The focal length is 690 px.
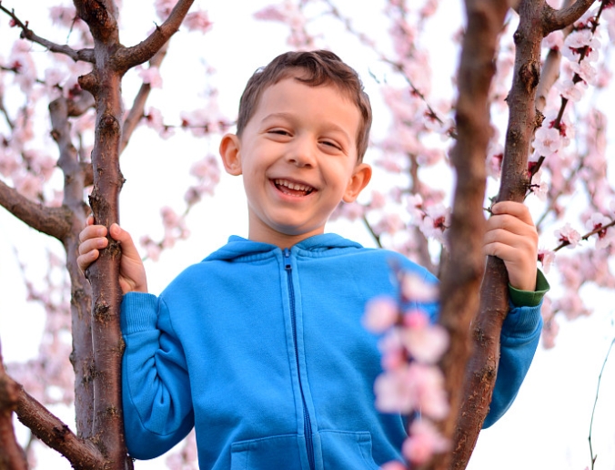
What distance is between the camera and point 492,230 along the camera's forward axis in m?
1.45

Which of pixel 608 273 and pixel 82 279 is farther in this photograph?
pixel 608 273

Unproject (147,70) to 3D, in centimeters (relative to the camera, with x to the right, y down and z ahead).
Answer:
(-57, -58, 245)

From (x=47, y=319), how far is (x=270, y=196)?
3743 millimetres

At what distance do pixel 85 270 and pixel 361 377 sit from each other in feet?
2.35

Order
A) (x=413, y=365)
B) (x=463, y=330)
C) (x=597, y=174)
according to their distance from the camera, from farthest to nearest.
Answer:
(x=597, y=174) > (x=413, y=365) > (x=463, y=330)

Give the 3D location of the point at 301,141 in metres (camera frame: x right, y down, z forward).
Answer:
(-0.02, -0.24, 1.80)

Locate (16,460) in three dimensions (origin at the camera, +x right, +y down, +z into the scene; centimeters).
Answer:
(-32, 24, 75)

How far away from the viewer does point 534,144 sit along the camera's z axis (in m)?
2.03

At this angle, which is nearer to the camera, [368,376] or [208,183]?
[368,376]

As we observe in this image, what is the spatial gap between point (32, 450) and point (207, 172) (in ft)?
6.75

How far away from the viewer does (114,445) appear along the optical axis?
4.93 ft

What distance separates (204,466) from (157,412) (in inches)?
7.8

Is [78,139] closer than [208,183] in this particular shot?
Yes

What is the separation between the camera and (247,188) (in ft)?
6.24

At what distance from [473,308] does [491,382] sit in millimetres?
900

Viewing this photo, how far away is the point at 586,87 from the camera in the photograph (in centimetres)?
218

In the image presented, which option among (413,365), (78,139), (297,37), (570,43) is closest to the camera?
(413,365)

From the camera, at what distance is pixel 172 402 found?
1737 mm

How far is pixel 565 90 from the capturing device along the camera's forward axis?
220 cm

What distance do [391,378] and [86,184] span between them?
219 centimetres

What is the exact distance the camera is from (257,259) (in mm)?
1933

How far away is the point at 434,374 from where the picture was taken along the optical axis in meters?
0.59
